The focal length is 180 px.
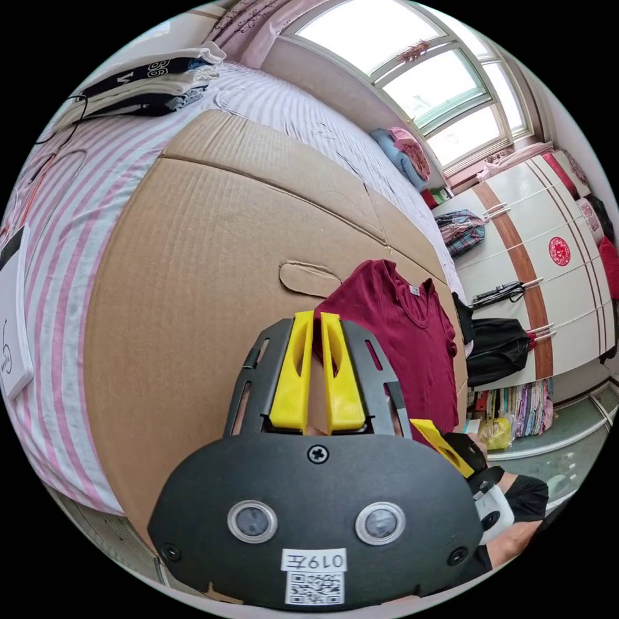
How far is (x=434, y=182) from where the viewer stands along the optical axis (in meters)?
2.319

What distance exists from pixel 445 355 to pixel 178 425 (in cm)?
86.8

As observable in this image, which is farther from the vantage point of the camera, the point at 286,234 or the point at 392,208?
the point at 392,208

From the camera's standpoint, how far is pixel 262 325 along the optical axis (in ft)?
0.738

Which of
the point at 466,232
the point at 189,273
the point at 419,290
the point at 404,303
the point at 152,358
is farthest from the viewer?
the point at 466,232

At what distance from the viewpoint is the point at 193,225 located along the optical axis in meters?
0.198

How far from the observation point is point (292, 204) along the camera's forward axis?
0.320m

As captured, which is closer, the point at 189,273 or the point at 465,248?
the point at 189,273

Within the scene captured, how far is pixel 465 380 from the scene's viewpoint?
83.5 centimetres

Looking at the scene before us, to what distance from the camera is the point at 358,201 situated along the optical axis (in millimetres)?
508

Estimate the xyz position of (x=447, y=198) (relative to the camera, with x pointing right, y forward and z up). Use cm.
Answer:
(241.1, 230.2, 204.6)

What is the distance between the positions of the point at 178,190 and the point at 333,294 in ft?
1.005

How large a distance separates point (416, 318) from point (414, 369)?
158 mm

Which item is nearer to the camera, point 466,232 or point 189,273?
point 189,273

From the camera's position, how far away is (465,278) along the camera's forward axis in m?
2.166

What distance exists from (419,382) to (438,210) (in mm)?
3381

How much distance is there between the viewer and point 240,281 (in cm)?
22.2

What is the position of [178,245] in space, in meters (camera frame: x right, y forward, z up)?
(-0.167, 0.181, 0.086)

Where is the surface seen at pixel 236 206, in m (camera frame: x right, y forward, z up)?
(-0.119, 0.245, 0.171)

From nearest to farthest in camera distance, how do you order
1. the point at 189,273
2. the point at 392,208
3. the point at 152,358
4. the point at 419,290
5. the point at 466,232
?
the point at 152,358
the point at 189,273
the point at 419,290
the point at 392,208
the point at 466,232

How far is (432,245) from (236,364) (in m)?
1.394

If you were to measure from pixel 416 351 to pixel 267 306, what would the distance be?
432 millimetres

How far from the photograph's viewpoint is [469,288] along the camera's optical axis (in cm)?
212.3
